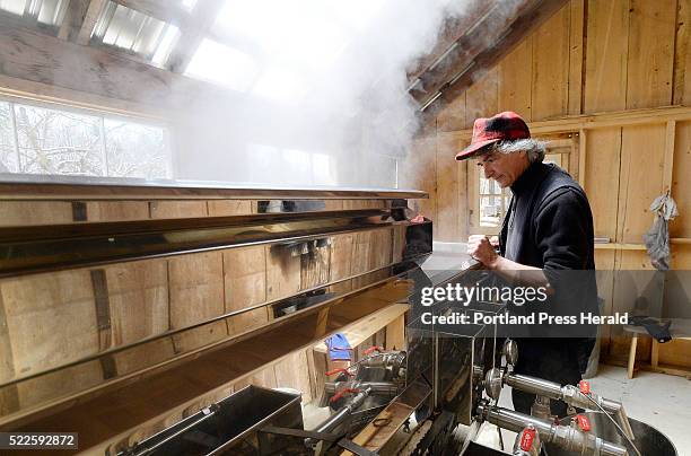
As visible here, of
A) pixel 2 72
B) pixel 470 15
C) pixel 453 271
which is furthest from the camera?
pixel 470 15

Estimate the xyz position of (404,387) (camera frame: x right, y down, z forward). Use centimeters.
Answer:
(17, 45, 100)

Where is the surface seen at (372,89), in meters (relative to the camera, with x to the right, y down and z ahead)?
(0.24, -1.27, 3.26)

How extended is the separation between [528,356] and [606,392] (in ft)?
7.64

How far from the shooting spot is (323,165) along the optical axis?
3.50 metres

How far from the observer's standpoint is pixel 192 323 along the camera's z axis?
1.75 ft

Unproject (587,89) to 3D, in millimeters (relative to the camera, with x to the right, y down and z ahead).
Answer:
(2361, -1348, 3463)

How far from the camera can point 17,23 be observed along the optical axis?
1.54 m

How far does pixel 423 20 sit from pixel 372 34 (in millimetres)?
479

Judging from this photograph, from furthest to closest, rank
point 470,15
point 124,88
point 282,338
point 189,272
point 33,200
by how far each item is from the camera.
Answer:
point 470,15, point 124,88, point 282,338, point 189,272, point 33,200

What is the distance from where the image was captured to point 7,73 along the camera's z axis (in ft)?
4.97

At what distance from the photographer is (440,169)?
13.8ft

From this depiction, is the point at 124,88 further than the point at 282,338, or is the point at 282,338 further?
the point at 124,88

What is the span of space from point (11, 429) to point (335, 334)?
55 cm

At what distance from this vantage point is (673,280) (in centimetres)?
331

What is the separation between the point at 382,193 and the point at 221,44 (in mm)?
1836

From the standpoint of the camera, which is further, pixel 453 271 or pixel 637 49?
pixel 637 49

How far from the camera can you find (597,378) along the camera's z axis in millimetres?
3311

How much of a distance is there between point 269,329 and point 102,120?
6.88 ft

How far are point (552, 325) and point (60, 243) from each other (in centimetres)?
165

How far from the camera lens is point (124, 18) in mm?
1800

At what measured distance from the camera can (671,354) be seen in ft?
11.1

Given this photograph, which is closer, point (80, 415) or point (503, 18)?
point (80, 415)
